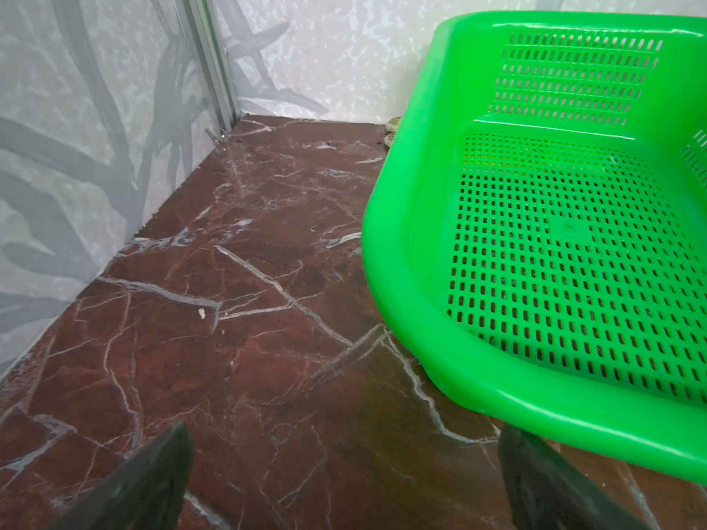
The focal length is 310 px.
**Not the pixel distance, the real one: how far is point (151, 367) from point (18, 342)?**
approx. 15.6 cm

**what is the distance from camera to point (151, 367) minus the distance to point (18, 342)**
approx. -5.4 cm

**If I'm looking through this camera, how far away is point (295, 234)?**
approx. 26.1 cm

